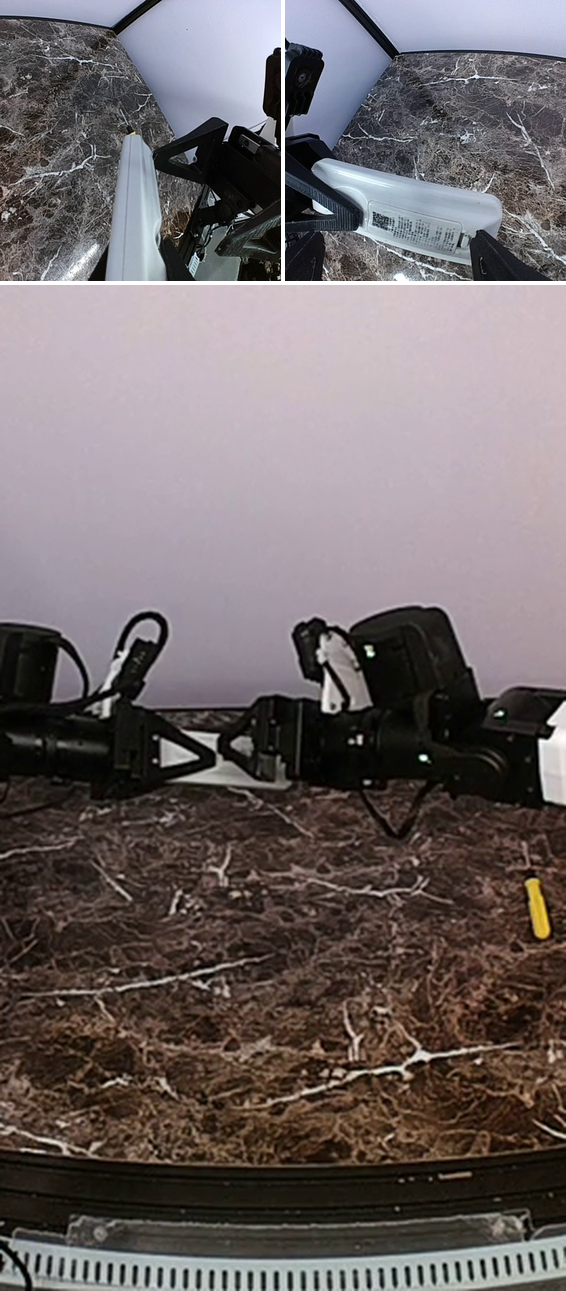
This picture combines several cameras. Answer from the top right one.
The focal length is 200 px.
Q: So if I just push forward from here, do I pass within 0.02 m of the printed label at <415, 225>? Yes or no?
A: yes
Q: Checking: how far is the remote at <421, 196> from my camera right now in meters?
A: 0.11 m
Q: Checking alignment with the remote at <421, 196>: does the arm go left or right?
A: right
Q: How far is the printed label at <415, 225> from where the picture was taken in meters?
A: 0.11 m
